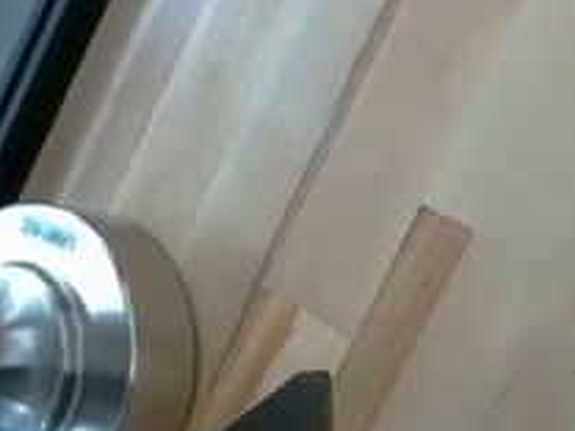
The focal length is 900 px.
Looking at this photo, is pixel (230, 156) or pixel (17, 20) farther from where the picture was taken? Pixel (17, 20)
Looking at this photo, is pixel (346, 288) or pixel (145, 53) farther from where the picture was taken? Pixel (145, 53)
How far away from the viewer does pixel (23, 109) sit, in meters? 0.405 metres
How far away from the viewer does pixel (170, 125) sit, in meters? 0.374 metres
